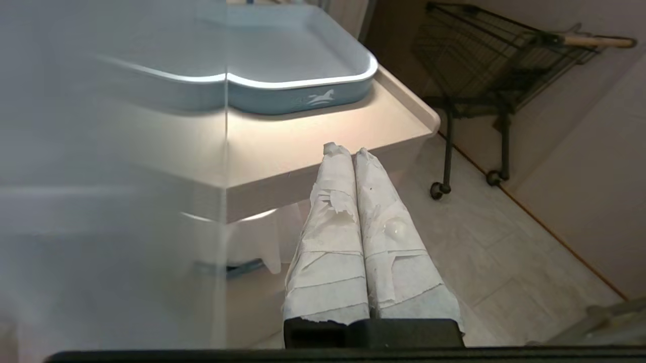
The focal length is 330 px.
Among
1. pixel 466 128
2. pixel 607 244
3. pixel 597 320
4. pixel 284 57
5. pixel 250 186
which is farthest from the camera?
pixel 466 128

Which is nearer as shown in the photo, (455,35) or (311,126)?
(311,126)

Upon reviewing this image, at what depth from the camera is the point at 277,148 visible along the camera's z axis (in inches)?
20.80

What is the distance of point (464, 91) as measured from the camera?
1.69 m

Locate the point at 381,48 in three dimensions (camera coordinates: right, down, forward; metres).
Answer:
(0.407, -0.972, 2.369)

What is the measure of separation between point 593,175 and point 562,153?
0.534 feet

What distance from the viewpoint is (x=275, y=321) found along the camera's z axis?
1.07 meters

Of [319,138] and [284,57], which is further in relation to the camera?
[284,57]

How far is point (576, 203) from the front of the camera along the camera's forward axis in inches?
63.20

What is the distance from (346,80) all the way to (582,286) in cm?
182.9

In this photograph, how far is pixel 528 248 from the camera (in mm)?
1752

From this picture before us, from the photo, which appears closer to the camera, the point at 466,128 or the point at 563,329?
the point at 563,329

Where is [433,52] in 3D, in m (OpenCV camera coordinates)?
(0.631, -0.762, 1.905)

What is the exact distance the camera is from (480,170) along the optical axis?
6.642ft

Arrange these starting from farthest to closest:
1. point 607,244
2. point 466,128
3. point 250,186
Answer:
point 466,128
point 607,244
point 250,186

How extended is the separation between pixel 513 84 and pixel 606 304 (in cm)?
121.5

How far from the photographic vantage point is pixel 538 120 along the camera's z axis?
1.65m

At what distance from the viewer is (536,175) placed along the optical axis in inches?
68.51

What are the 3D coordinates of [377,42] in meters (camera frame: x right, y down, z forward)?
(0.380, -1.026, 2.382)

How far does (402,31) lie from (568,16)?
962mm

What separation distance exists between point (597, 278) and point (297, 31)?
6.553 ft

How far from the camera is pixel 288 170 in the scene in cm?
50.2

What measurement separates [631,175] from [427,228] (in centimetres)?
87.1
